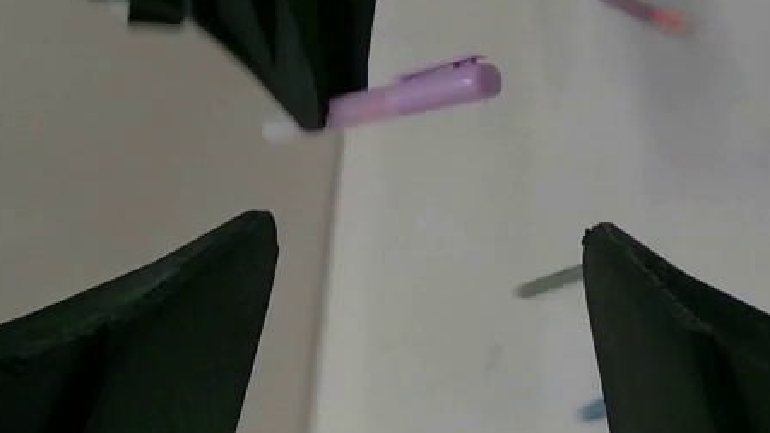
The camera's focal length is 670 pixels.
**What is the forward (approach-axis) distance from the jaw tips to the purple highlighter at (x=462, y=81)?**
108 millimetres

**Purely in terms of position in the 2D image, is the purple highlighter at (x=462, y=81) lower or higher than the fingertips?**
Higher

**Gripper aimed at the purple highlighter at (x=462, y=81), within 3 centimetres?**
Nope

